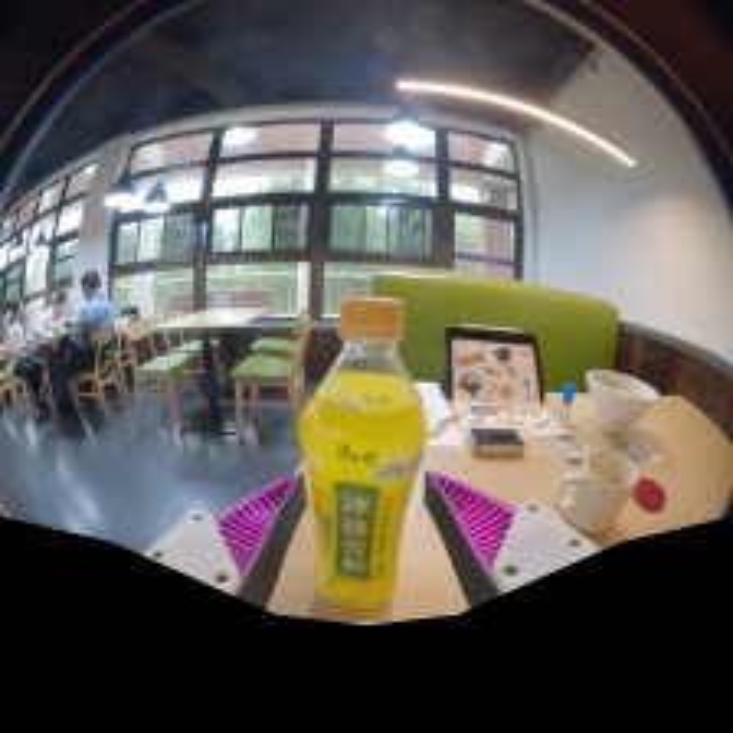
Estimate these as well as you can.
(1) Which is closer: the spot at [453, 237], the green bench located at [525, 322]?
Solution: green bench located at [525, 322]
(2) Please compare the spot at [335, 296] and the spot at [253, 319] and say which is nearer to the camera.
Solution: spot at [253, 319]
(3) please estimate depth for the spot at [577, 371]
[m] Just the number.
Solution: 1.16
